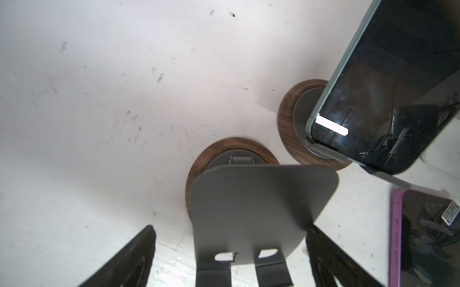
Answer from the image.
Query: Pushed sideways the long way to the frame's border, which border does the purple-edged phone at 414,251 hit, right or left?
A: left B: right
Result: A
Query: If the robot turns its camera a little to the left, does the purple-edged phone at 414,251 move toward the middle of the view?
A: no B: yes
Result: A
